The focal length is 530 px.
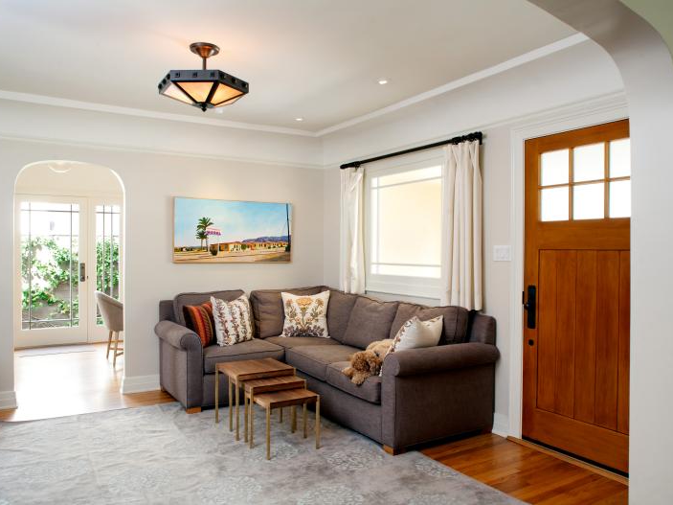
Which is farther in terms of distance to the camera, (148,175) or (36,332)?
(36,332)

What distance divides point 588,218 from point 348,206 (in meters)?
2.66

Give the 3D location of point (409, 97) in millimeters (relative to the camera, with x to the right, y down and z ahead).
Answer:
(611, -1303, 4459)

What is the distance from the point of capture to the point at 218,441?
3796 millimetres

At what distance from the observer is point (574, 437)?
11.5ft

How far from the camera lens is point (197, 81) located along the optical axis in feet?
10.4

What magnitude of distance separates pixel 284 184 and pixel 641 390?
14.4ft

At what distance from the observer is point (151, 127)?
5.18 meters

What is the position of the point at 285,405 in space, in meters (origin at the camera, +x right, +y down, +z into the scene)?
(-0.34, 1.01, 3.51)

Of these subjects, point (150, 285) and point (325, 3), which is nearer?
point (325, 3)

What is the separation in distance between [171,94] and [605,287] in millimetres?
3012

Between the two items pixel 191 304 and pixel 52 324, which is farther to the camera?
pixel 52 324

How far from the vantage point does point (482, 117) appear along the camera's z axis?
4.15 metres

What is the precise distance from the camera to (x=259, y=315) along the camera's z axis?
17.8ft

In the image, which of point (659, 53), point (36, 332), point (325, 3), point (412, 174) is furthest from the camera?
point (36, 332)

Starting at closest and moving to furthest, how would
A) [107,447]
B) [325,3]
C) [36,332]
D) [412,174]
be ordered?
[325,3], [107,447], [412,174], [36,332]

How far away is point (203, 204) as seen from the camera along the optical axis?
548 centimetres

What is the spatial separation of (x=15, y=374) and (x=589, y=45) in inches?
243

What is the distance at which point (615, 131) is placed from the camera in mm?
3292

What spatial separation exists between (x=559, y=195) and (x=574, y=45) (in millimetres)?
970

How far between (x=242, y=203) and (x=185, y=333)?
176cm

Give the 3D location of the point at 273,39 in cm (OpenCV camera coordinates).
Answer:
(-39, -132, 328)

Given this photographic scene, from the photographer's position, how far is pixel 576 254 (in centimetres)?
350
